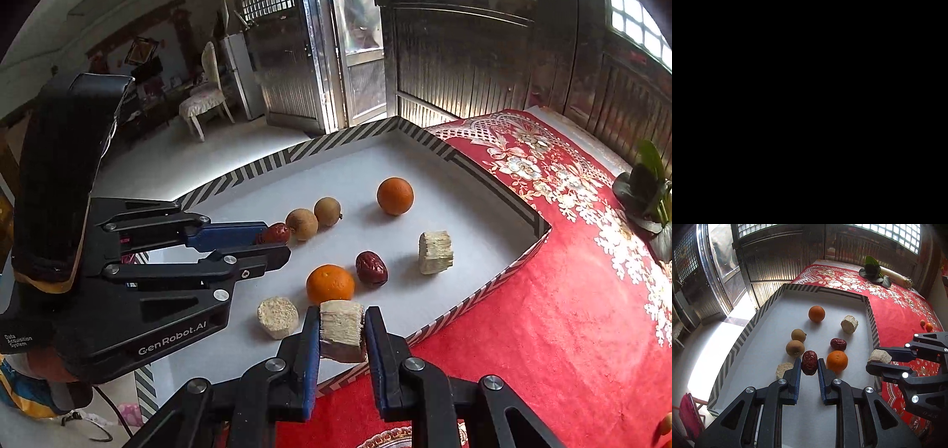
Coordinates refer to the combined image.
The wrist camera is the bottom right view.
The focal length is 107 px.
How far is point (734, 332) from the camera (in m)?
1.222
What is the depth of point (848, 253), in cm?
51.9
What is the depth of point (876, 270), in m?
0.335
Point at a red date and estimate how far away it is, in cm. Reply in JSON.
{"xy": [809, 364], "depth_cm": 11.4}
